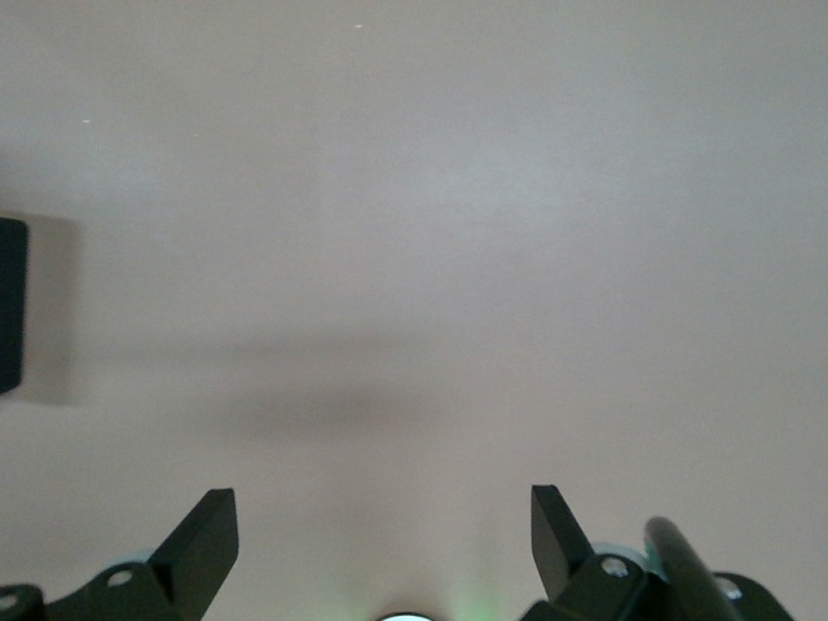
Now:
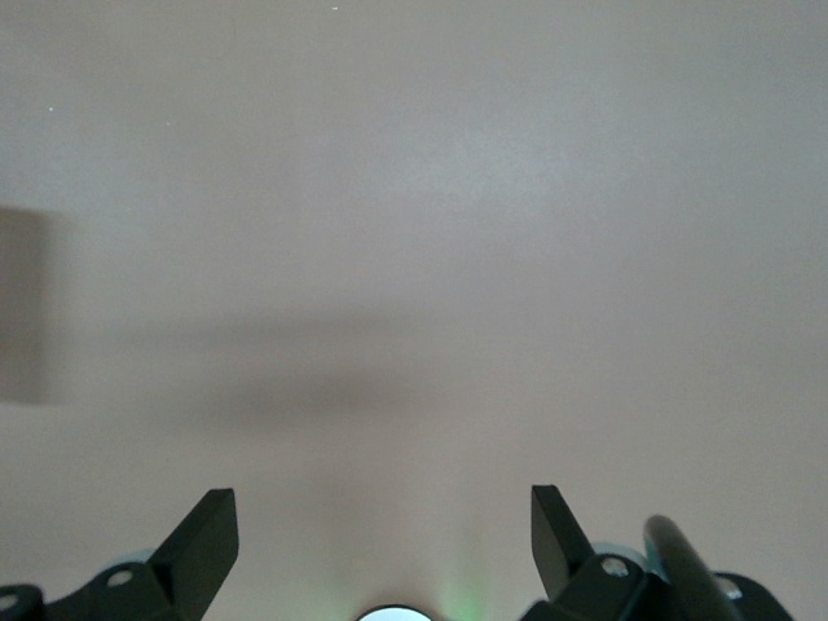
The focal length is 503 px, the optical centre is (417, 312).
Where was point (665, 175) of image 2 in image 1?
[678, 187]
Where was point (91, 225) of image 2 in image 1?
[120, 232]
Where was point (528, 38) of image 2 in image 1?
[544, 54]
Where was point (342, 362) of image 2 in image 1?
[359, 368]
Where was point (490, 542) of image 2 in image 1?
[504, 550]
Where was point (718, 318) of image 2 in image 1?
[732, 329]
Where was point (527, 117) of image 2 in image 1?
[542, 130]
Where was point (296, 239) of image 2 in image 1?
[317, 247]
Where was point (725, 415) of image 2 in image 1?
[739, 426]
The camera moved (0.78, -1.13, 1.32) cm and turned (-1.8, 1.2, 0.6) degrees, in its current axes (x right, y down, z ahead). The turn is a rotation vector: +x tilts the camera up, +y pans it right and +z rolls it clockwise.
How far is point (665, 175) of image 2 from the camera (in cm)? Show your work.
In image 1: (678, 187)
Lens distortion: small
Without the rotation = (678, 187) rotated by (1.8, -1.2, -0.6) degrees = (665, 169)
Shift in y = 169 - 175 = -6 px, too small to triangulate
Estimated depth ≈ 61.1 cm
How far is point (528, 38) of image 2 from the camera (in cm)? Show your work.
In image 1: (544, 54)
Lens distortion: small
Without the rotation = (544, 54) rotated by (1.8, -1.2, -0.6) degrees = (532, 34)
Shift in x = 532 - 528 = 4 px, too small to triangulate
Estimated depth ≈ 58.7 cm
